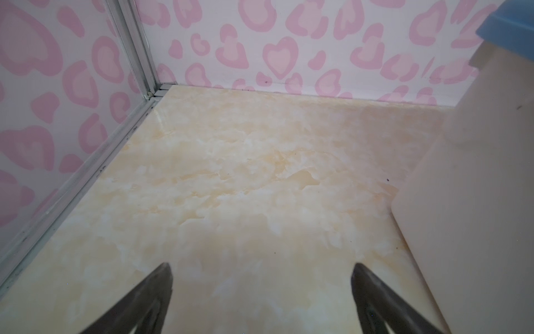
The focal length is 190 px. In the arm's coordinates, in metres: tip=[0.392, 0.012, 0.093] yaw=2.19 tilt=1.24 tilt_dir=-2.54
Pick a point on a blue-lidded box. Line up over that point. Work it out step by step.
Blue-lidded box: pixel (476, 202)
Going straight down, the gripper lands at: (252, 310)
Error right in the image ≈ 0.159 m
Error up in the image ≈ 0.047 m
Image right, in the arm's axes = (cos(yaw), sin(yaw)) = (cos(2.19), sin(2.19)) = (-0.580, 0.814)
Image up, in the arm's axes = (-sin(yaw), cos(yaw)) = (-0.814, -0.580)
Move = error right · image right + error up · image up = 0.159 · (-0.580, 0.814) + 0.047 · (-0.814, -0.580) = (-0.130, 0.102) m
New position = tip + move = (0.392, 0.012) + (-0.130, 0.102) = (0.262, 0.114) m
Distance to move = √((-0.130)² + 0.102²) = 0.165 m
Lined up before moving (within 0.02 m)? 0.165 ≥ 0.02, so no
